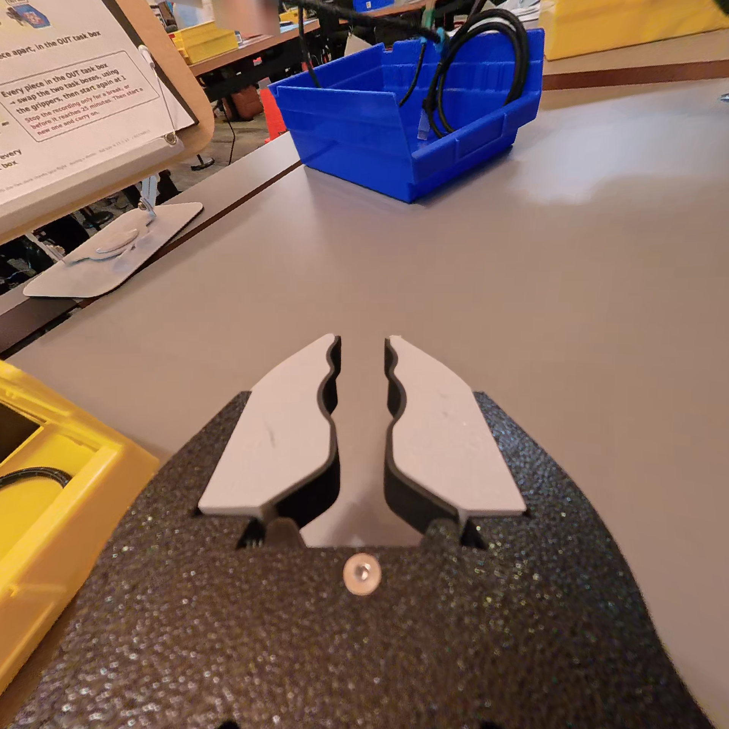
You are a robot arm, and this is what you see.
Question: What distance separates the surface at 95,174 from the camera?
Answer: 11.7 inches

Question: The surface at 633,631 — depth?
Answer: 1.8 inches

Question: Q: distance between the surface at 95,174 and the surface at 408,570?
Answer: 16.8 inches

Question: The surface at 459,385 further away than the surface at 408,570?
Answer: yes

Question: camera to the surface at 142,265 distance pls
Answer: 15.4 inches

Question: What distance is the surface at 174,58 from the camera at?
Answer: 13.5 inches

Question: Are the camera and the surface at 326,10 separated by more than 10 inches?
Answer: yes

